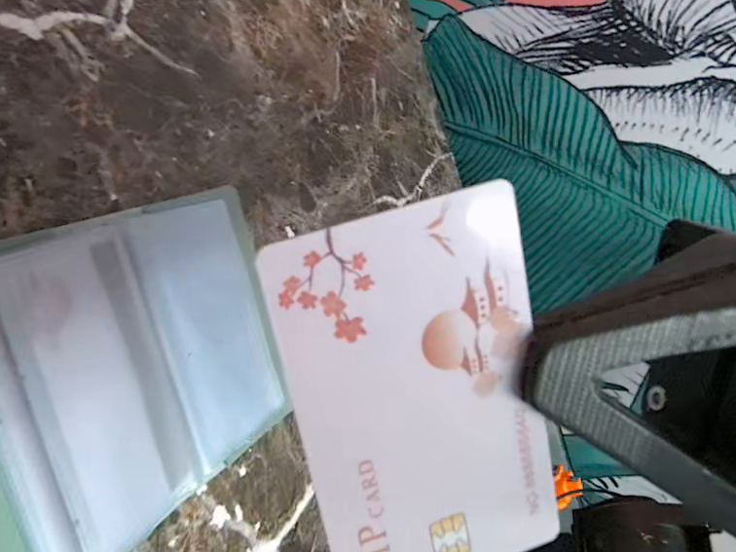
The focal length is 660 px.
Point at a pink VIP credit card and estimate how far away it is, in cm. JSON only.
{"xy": [394, 294], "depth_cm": 13.4}
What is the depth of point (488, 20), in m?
0.682
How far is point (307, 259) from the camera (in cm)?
13.1
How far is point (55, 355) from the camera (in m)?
0.203
